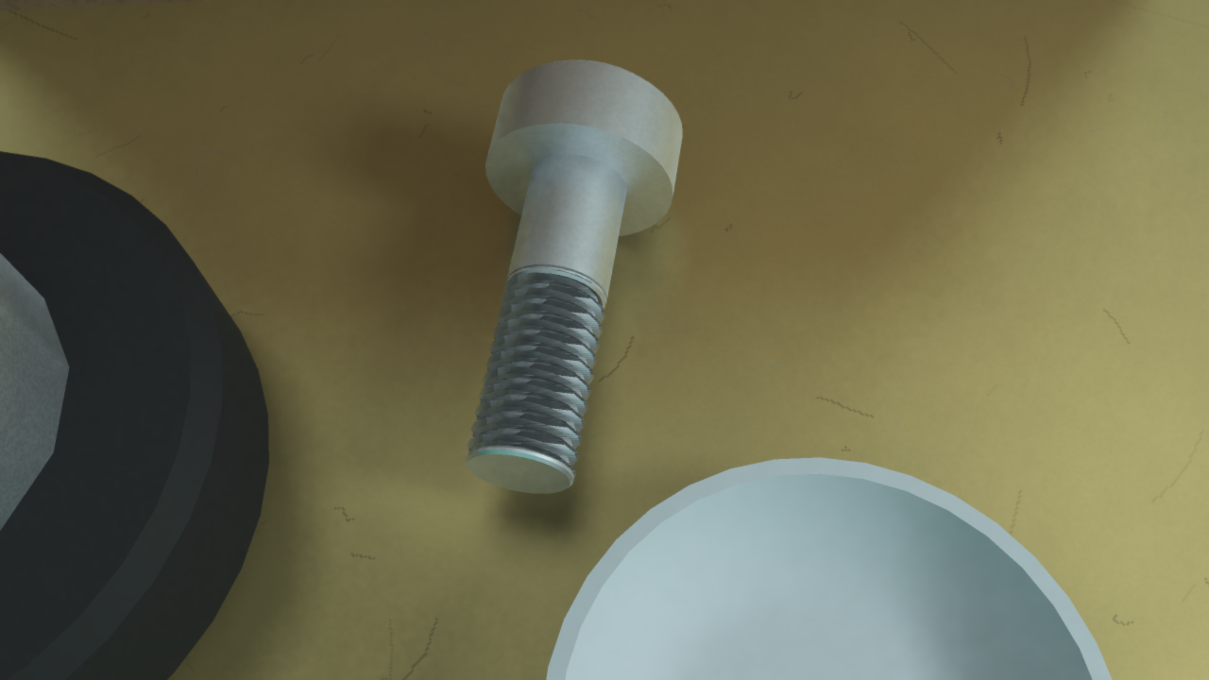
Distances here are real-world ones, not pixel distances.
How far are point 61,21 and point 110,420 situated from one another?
137mm

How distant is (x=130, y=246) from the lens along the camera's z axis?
0.19 metres

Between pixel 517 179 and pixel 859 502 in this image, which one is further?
pixel 517 179

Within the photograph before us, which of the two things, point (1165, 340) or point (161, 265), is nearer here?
point (161, 265)

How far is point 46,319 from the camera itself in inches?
7.23

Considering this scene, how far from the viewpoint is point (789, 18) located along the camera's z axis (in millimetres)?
262

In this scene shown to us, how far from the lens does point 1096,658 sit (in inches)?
6.76

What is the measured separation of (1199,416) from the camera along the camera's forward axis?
21.2 cm

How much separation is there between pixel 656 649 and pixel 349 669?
0.06m

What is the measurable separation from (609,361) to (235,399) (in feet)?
0.24

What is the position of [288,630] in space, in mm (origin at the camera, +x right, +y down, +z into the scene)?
(-57, 53, 196)

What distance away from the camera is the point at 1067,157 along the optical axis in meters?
0.24

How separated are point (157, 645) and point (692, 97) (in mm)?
159

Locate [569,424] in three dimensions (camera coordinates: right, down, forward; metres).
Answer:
(-0.006, 0.015, 0.191)

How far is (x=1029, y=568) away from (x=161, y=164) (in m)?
0.20

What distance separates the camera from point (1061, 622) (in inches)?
6.89

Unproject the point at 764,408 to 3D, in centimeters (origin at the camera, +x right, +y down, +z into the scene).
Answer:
(3.2, 1.4, 21.5)

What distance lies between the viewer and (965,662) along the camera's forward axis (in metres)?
0.19

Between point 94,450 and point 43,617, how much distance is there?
0.03 metres

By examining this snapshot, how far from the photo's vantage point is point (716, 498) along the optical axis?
0.19 metres
